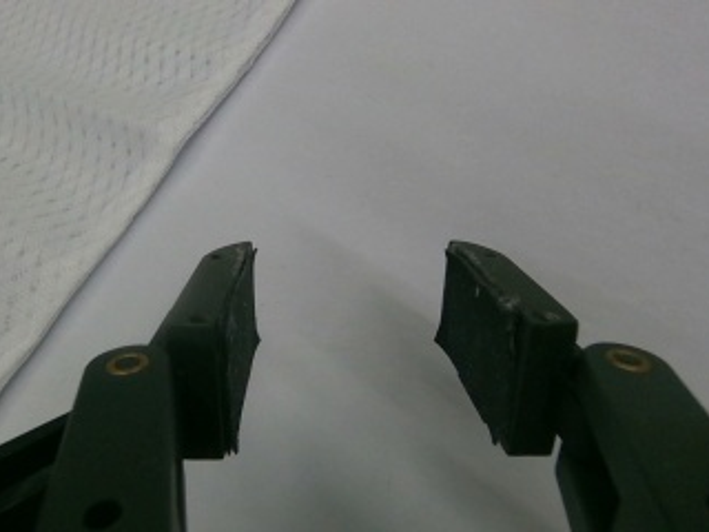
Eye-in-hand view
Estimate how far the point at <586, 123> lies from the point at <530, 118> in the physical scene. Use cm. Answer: 1.6
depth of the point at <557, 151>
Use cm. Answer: 14.4
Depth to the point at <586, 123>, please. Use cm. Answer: 14.7
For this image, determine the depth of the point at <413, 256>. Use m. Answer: 0.134
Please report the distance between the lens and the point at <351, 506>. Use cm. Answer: 11.0
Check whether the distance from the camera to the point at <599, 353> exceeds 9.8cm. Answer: nope
